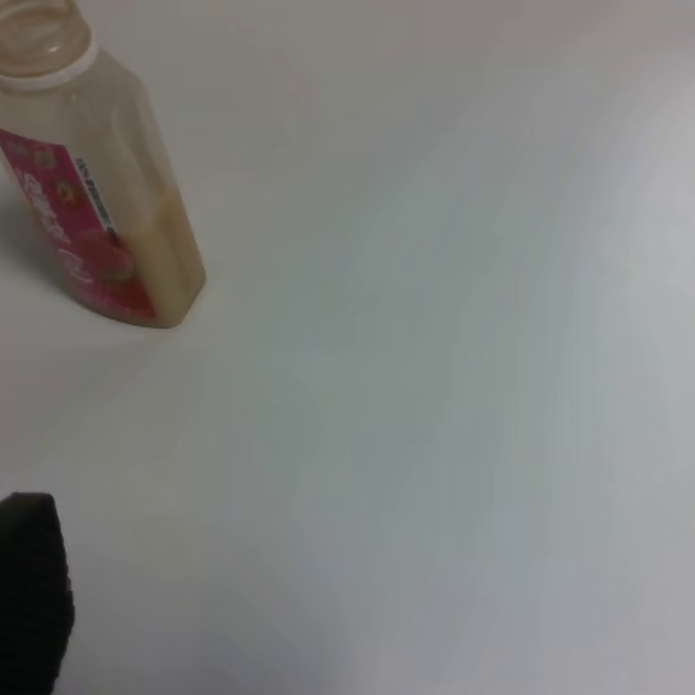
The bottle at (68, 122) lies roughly 10.2 inches from the fingertips.
